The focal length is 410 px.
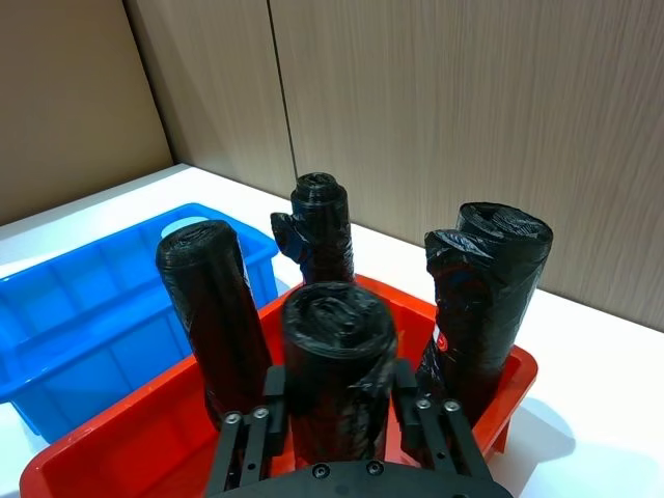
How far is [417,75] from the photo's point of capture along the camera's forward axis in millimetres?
397

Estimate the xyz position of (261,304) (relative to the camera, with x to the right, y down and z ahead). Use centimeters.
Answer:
(-6.7, 5.4, 40.0)

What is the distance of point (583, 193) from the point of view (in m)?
0.34

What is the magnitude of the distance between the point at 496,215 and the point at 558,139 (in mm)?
179

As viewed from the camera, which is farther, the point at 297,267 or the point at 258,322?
the point at 297,267

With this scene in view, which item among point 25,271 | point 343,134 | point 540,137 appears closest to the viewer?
point 540,137

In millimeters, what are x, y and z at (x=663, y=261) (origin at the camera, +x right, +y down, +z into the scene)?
(261, 10, 317)

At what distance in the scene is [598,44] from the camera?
0.938 feet

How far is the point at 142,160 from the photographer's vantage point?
0.83m

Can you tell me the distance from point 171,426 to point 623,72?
0.39m

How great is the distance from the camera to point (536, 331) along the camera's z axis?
358mm

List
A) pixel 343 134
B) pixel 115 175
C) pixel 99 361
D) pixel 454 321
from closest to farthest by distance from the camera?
pixel 454 321
pixel 99 361
pixel 343 134
pixel 115 175

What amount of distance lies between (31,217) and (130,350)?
21.50 inches

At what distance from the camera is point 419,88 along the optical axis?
40.1 centimetres

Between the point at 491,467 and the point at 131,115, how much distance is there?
0.83 m

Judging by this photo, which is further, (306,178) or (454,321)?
(306,178)

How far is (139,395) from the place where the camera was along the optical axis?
9.73 inches

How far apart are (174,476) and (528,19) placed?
419 millimetres

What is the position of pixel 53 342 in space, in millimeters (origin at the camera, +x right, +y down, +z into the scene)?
(-280, 94, 409)

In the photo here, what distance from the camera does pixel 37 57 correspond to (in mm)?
660

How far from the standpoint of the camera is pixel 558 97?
12.50 inches

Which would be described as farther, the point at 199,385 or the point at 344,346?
the point at 199,385

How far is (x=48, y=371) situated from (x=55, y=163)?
1.936 feet
